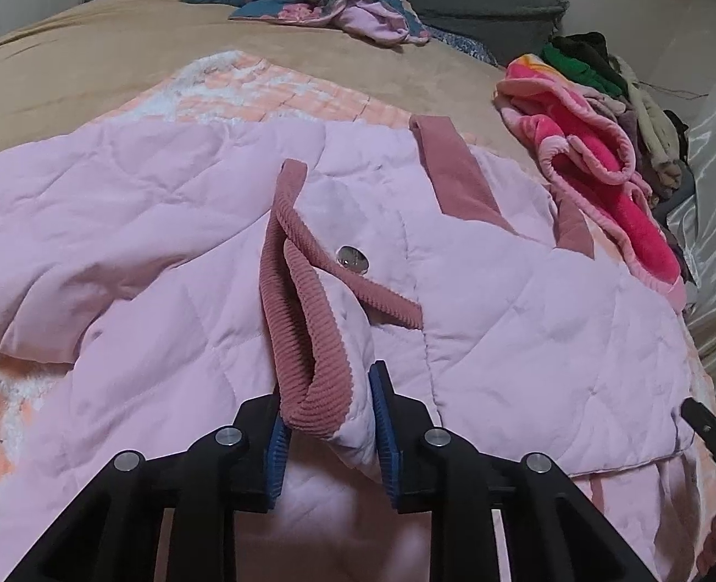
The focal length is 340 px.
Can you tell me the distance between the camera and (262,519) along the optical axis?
0.10 meters

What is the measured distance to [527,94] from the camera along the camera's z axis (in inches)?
22.36

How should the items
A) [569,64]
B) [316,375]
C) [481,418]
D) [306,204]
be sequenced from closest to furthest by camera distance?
[316,375], [481,418], [306,204], [569,64]

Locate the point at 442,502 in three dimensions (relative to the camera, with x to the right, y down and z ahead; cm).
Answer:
(1.8, 4.3, 5.9)

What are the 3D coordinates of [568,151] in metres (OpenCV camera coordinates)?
(0.371, -0.240, 0.469)

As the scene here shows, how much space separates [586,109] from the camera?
0.47 metres

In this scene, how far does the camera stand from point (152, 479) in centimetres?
6.0

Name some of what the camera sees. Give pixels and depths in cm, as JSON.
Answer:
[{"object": "large pale pink quilted jacket", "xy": [167, 217], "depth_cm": 14.6}]

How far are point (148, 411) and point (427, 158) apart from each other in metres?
0.25

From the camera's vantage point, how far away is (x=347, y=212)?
0.17 meters

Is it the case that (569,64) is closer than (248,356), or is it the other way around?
(248,356)

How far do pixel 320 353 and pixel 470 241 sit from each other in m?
0.14

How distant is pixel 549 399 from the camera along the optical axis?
0.465ft

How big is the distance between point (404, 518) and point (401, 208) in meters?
0.18

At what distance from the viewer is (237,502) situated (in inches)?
2.39

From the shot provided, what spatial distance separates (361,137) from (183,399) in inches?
9.08

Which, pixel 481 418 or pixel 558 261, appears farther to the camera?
pixel 558 261

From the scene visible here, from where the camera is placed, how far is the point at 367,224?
171mm
